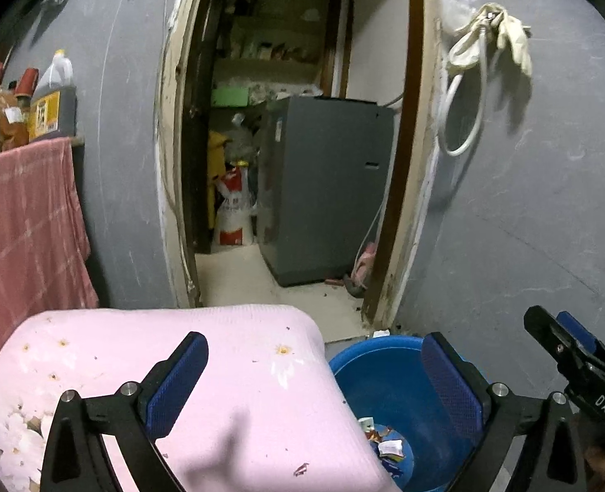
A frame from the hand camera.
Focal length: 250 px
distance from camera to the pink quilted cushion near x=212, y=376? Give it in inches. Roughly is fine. 8 in, roughly.
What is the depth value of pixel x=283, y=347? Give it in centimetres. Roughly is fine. Estimated at 24 cm.
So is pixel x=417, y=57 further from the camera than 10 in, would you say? yes
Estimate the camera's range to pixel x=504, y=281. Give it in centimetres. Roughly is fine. Depth: 52 cm.
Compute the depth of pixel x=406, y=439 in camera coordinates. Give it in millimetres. The camera is 392 mm from pixel x=406, y=439.
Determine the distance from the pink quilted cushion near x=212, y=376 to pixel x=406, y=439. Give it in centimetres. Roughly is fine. Just about 47 cm.
